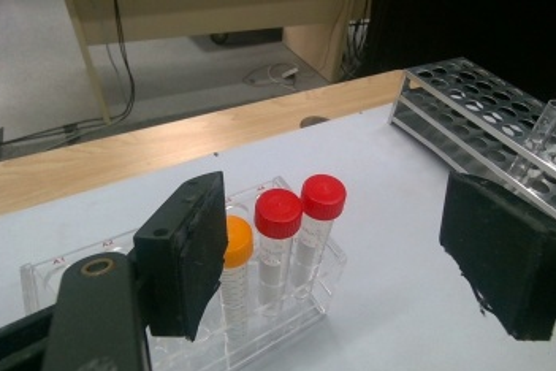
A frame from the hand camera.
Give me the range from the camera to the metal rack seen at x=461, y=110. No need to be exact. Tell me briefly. The range from the camera to the metal rack seen at x=461, y=110 is 344 mm.
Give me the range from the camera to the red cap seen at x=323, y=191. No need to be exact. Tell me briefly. The range from the camera to the red cap seen at x=323, y=191 is 159 mm.
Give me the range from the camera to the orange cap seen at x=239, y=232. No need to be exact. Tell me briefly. The range from the camera to the orange cap seen at x=239, y=232 is 144 mm.
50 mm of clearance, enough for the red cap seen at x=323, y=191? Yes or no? yes
